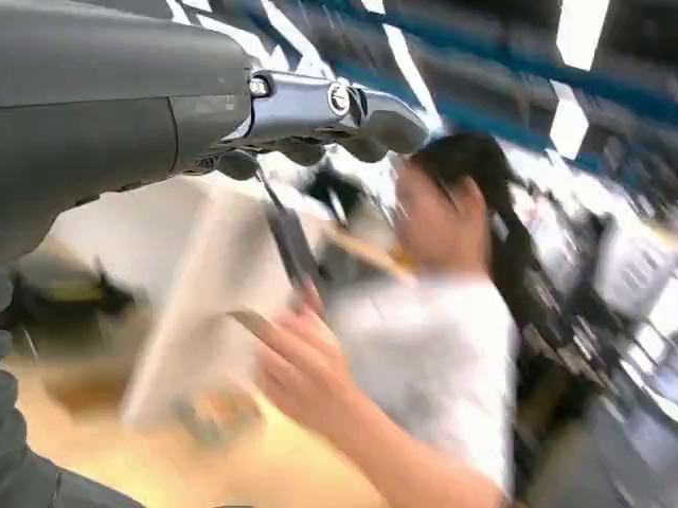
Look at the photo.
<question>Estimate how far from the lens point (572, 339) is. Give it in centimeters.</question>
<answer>160.2 centimeters</answer>
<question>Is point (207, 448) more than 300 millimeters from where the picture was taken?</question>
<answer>Yes</answer>
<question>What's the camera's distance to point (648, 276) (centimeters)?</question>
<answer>144.2 centimeters</answer>
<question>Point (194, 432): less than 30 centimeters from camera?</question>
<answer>No</answer>
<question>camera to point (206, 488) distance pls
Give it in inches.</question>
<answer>15.4 inches</answer>
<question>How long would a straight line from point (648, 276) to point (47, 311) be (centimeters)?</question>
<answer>160.4 centimeters</answer>
